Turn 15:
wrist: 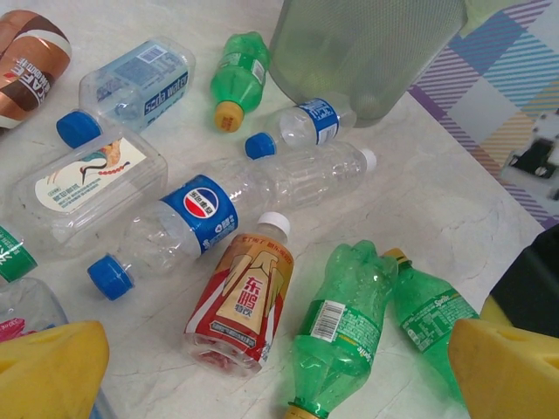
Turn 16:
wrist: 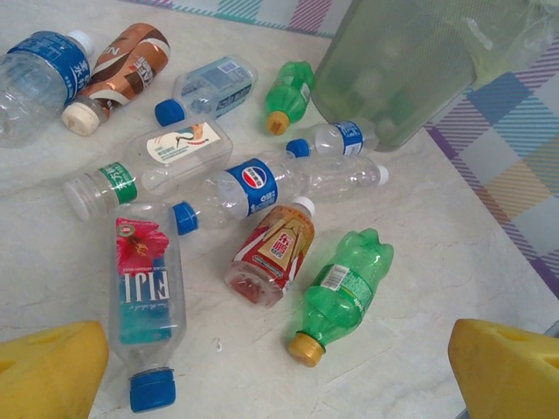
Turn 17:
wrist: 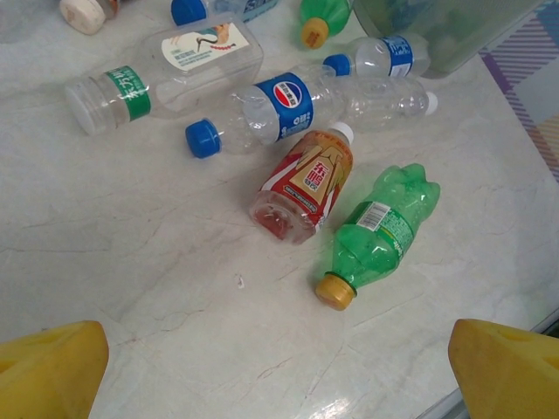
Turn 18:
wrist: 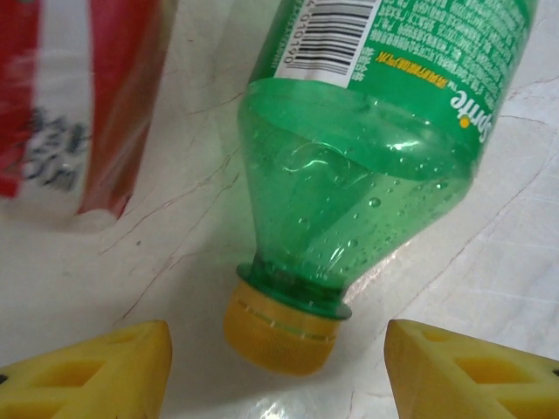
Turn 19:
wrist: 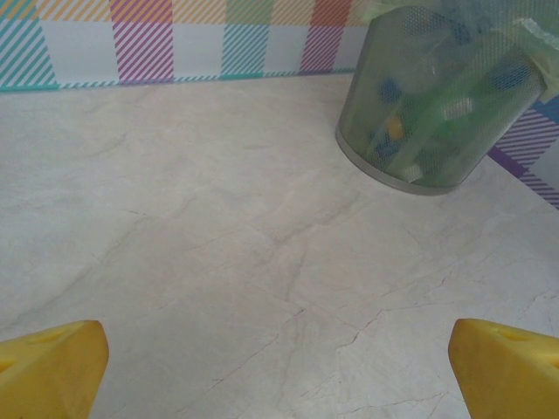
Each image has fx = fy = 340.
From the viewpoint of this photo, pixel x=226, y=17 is 0.559 m away.
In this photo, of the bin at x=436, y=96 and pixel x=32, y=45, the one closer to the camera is the bin at x=436, y=96.
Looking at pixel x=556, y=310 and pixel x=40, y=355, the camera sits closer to pixel x=40, y=355.
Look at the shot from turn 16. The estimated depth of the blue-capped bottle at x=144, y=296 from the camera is 0.251 m.
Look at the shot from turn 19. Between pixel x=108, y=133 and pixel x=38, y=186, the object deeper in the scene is pixel x=108, y=133.
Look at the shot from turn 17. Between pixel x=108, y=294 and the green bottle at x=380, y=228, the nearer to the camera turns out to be pixel x=108, y=294.
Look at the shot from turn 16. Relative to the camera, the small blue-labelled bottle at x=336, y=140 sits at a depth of 0.474 m.
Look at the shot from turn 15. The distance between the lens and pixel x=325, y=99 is 0.411 m.
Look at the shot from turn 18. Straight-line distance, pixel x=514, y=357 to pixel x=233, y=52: 0.112 m.
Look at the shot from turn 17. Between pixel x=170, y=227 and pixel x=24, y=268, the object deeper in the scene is pixel x=170, y=227.
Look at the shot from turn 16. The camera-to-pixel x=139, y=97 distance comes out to 0.435 m.
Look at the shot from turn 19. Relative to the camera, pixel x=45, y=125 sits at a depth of 0.424 m.
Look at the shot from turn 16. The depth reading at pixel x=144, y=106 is 0.430 m.
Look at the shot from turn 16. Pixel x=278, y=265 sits 0.309 m from the camera.
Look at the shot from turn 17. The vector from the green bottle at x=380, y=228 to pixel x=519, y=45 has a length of 0.614 m.
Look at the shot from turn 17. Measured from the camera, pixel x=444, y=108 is 0.510 m away.
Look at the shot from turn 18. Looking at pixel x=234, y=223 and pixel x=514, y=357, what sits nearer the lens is pixel x=514, y=357.
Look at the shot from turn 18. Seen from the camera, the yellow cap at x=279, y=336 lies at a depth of 0.079 m.
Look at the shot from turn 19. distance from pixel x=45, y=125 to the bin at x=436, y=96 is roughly 0.472 m
